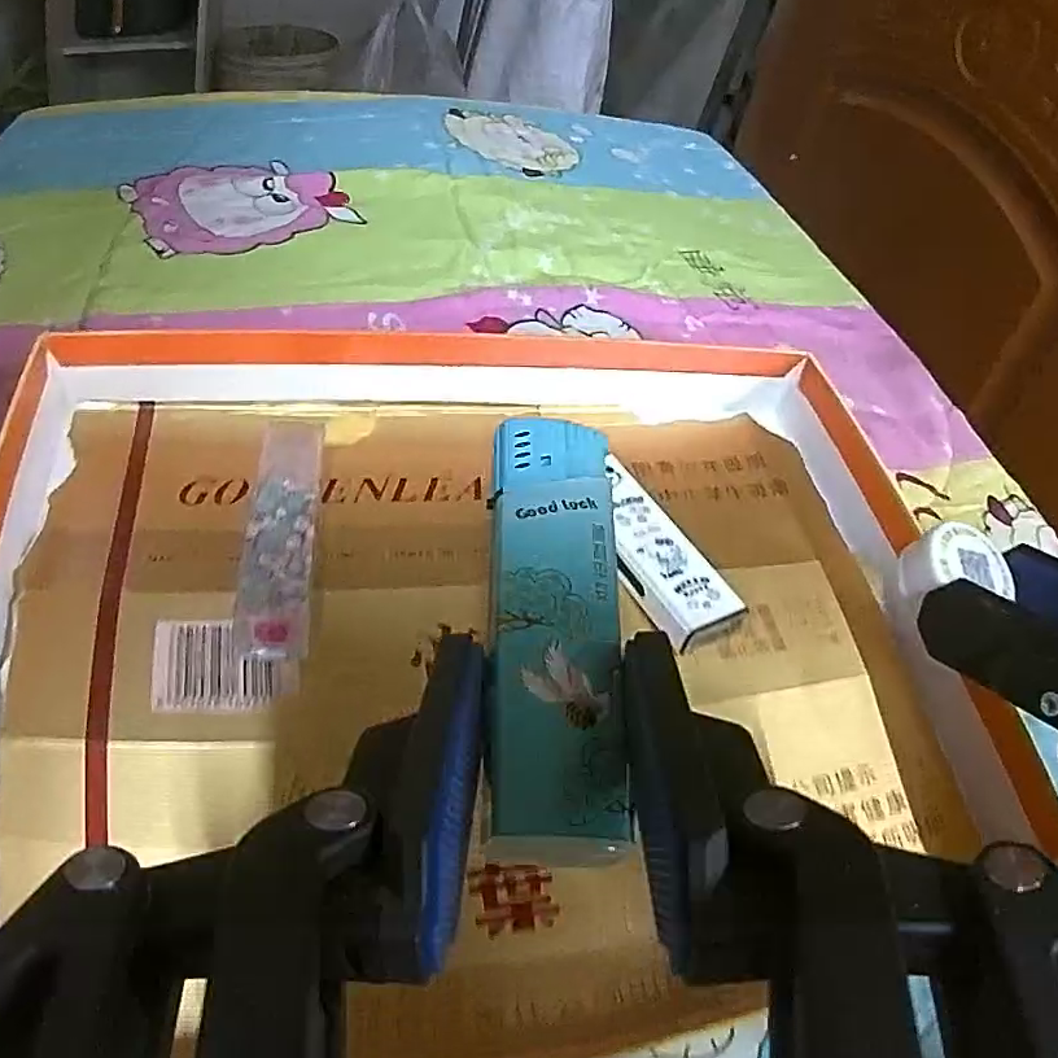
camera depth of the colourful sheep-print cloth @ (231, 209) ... 37.2 centimetres
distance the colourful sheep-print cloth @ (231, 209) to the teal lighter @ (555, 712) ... 34.8 centimetres
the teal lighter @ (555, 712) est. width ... 2.0 centimetres
